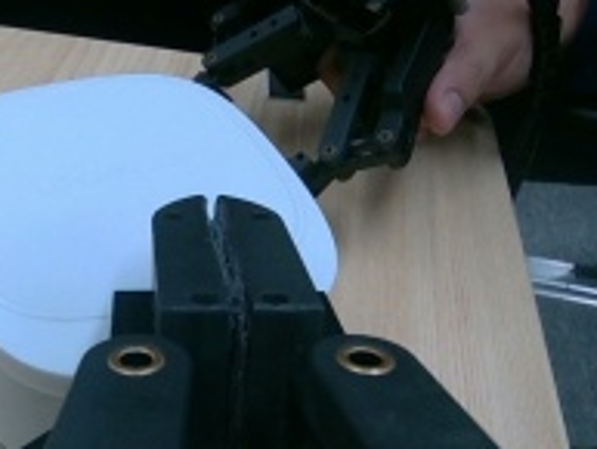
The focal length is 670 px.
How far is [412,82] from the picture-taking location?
0.286m

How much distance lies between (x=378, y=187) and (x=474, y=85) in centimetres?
6.4

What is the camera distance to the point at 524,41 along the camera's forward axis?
13.29 inches

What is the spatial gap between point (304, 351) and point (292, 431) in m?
0.011

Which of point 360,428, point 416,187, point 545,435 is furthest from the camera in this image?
point 416,187

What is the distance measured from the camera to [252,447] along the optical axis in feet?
0.287

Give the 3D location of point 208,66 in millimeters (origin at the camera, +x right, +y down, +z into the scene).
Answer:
(-43, -74, 316)

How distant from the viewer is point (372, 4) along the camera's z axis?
27.6 centimetres

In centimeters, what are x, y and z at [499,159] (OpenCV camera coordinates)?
(10.4, -3.4, 38.8)

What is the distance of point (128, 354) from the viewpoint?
0.076 metres

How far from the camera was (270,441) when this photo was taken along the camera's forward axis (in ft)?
0.288

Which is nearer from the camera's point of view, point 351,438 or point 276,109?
point 351,438

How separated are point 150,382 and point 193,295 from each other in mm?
18

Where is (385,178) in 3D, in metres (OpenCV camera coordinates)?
(0.041, -0.023, 0.355)

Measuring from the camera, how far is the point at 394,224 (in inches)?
12.92

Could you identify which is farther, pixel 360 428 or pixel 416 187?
pixel 416 187

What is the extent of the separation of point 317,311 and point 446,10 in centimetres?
22.9

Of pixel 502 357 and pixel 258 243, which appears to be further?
pixel 502 357

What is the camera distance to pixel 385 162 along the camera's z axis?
291mm

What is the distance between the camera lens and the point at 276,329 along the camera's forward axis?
0.280 ft

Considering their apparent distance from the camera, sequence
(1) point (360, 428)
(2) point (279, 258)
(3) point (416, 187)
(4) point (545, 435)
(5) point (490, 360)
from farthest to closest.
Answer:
(3) point (416, 187) > (5) point (490, 360) > (4) point (545, 435) > (2) point (279, 258) > (1) point (360, 428)

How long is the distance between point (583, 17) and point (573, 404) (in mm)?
661

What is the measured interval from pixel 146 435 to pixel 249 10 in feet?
0.924
